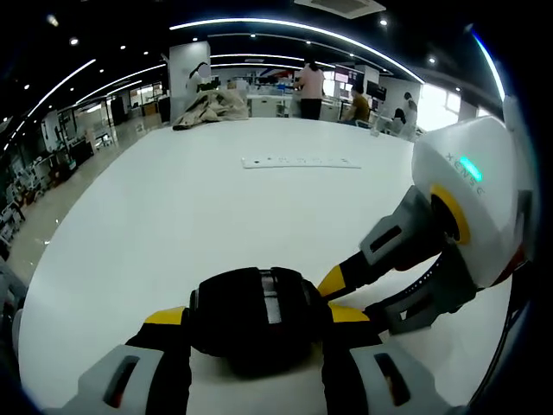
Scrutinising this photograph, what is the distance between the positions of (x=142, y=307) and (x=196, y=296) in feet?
0.378

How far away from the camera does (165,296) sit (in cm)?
15.7

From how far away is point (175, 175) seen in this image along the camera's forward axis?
0.343 metres

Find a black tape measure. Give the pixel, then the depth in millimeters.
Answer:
(260, 298), 81 millimeters

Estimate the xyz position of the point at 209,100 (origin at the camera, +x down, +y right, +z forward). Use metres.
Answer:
(-0.668, -0.321, 0.851)

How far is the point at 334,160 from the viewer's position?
1.418 ft

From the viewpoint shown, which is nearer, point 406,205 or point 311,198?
point 406,205

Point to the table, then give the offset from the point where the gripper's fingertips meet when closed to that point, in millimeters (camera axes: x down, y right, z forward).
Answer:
[294,199], offset (-90, 41, 176)

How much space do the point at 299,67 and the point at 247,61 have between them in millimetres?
1757

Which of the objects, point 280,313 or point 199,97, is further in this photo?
point 199,97

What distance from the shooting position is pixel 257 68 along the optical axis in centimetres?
466.0

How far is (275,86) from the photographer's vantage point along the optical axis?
4.382 metres

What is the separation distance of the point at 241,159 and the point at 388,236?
1.167ft

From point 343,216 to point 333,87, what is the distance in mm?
3869

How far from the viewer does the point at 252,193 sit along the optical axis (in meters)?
0.299

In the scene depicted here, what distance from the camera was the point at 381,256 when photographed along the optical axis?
0.111 meters

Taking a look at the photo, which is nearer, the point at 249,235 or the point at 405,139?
the point at 249,235

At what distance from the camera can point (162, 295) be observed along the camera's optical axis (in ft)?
0.518

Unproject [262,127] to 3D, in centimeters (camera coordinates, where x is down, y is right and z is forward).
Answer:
(-35.8, -1.6, 65.9)
